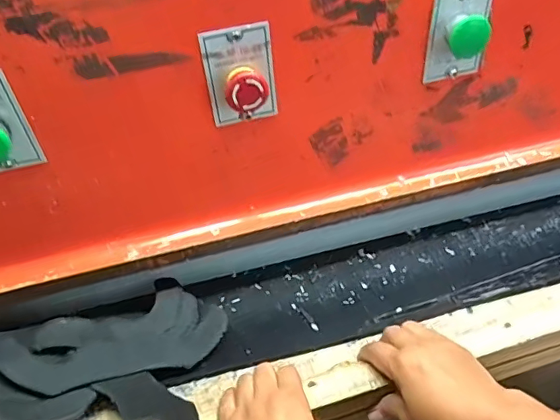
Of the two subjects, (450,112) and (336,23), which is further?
(450,112)

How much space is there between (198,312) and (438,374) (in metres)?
0.27

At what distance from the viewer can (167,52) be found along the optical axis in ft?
1.35

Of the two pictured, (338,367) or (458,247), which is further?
(458,247)

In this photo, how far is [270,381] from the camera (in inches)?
17.25

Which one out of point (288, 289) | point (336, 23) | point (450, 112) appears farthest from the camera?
point (288, 289)

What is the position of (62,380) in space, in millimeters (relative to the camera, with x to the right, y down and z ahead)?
(-206, 162, 476)

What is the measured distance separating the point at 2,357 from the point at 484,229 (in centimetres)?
57.4

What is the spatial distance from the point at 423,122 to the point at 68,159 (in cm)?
35.9

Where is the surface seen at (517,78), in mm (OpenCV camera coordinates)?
(253, -140, 530)

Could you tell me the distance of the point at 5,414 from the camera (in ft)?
1.45

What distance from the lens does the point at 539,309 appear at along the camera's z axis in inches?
20.62

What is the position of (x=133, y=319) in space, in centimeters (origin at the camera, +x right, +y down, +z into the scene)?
(-15.8, 11.8, 54.3)

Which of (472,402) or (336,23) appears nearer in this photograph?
(472,402)

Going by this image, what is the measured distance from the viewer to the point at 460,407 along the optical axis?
1.273 ft

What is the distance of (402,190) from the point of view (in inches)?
22.71

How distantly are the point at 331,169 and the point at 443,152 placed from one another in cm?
13.6

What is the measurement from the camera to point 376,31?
450 mm

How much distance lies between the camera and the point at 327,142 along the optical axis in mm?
521

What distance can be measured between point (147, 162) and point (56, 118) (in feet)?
0.30

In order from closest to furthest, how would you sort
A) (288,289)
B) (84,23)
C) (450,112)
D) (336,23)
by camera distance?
(84,23) → (336,23) → (450,112) → (288,289)

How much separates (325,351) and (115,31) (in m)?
0.36

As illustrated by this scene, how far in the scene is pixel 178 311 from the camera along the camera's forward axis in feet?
1.84
